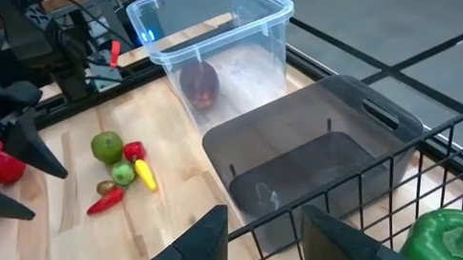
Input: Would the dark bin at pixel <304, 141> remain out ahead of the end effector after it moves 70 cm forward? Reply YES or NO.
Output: NO.
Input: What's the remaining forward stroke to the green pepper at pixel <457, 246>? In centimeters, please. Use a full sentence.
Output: The fingertips would come level with the green pepper at pixel <457, 246> after a forward move of 8.8 cm.
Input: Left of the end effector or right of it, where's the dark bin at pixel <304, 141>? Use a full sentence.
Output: To line up with the dark bin at pixel <304, 141>, the gripper must shift right.
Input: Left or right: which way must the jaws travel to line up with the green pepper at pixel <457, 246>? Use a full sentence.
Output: The green pepper at pixel <457, 246> lies to the gripper's right.
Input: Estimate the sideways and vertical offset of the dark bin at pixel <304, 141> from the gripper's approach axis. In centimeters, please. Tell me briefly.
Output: You'd move 7.2 cm to the right and 5.7 cm down.
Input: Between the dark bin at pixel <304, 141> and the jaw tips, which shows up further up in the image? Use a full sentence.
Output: The dark bin at pixel <304, 141> is further up in the image.
